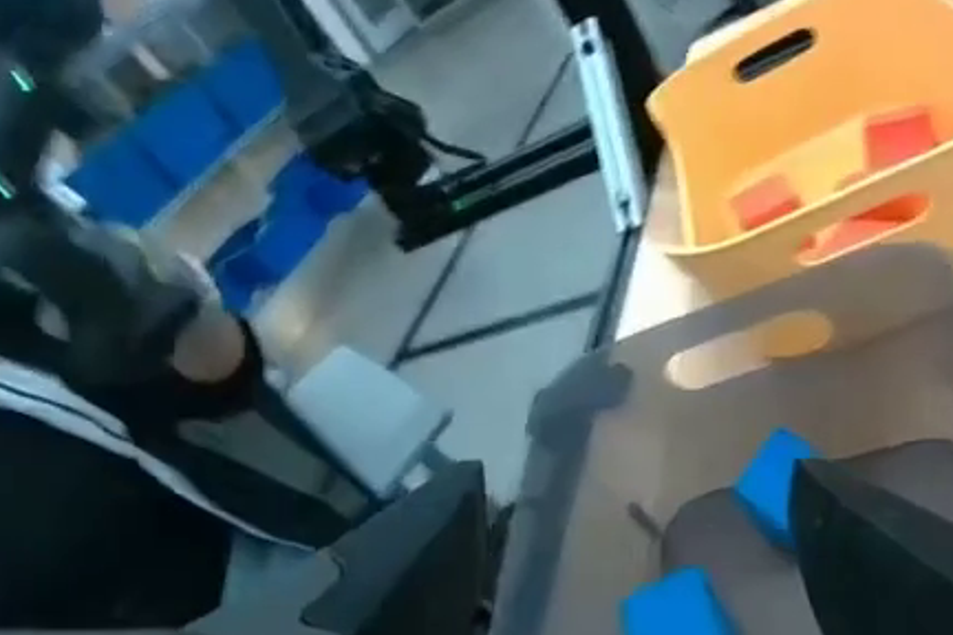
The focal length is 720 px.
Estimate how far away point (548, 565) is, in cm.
27.8
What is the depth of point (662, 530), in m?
0.28
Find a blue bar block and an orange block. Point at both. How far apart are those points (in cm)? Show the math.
Blue bar block: pixel (678, 633), depth ~ 22.3 cm
Orange block: pixel (766, 199), depth ~ 35.2 cm
Gap in the image plane ~ 17.8 cm
Depth gap = 35.2 - 22.3 = 12.9 cm
Total distance = sqrt(gap in the image plane**2 + depth gap**2) = sqrt(17.8**2 + 12.9**2) = 22.0 cm
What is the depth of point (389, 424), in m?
0.64
